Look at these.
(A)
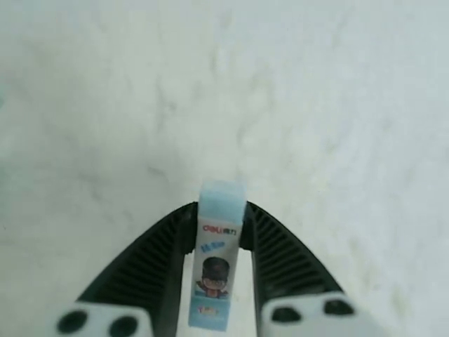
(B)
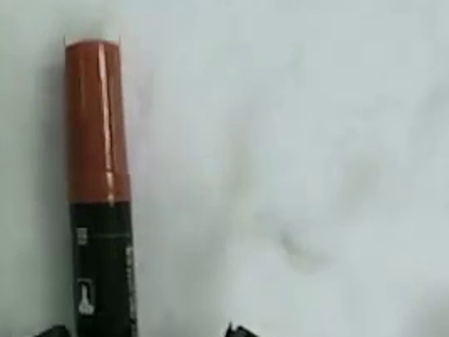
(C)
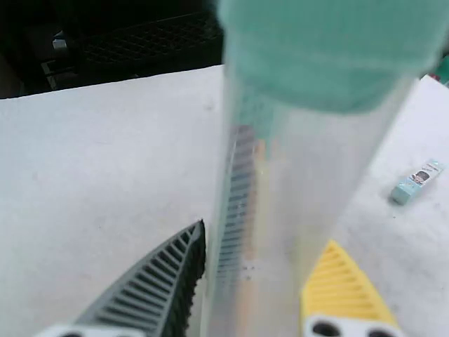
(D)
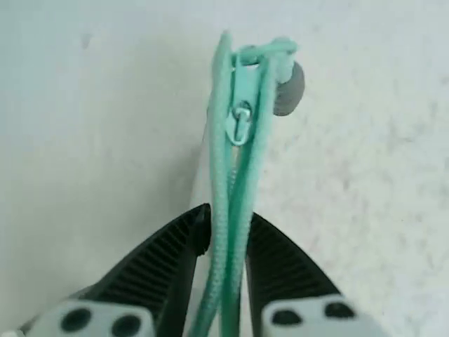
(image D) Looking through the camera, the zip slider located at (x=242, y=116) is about 127 millimetres away.
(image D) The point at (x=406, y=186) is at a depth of 280 millimetres.
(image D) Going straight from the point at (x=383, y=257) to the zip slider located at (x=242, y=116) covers 223 millimetres.
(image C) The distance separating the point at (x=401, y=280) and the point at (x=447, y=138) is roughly 188 millimetres.
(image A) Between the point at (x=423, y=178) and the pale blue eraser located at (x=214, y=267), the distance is 138 millimetres.
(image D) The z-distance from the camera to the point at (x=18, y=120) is 368 millimetres.
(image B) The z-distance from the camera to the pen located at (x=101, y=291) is 134 millimetres.
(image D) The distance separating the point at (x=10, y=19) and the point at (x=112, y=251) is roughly 308 millimetres.
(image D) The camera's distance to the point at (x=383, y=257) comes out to 279 millimetres.
